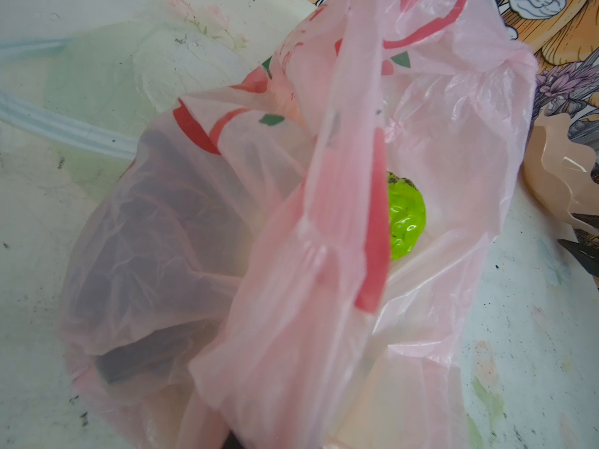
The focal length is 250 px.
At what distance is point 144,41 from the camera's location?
0.655 ft

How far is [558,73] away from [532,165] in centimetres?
15.6

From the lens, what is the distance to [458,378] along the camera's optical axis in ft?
0.895

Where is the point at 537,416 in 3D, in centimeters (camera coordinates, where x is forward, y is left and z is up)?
(33.0, -27.1, -20.6)

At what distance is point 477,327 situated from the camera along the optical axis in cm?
32.3

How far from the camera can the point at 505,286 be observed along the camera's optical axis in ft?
1.267

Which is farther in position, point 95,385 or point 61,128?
point 61,128

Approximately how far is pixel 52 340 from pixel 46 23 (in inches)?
8.18

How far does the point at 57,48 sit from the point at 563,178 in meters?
0.678

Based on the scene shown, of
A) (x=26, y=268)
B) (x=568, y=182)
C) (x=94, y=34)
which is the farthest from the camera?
(x=568, y=182)

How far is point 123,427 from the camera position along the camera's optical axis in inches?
4.96

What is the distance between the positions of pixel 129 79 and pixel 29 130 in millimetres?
76

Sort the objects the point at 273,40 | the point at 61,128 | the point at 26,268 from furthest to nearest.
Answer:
the point at 273,40 → the point at 61,128 → the point at 26,268

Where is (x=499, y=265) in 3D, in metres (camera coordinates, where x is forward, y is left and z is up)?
(0.398, -0.283, -0.054)

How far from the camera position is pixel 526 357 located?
14.07 inches

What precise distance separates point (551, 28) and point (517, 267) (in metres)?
0.344

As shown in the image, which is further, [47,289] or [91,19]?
[91,19]

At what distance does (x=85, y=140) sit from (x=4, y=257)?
0.263 feet

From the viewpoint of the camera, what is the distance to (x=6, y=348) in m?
0.111

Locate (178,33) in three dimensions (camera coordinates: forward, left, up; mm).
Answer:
(221, 114, 168)

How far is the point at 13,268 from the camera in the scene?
0.392 feet

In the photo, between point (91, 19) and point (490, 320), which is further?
point (490, 320)

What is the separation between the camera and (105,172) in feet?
0.512
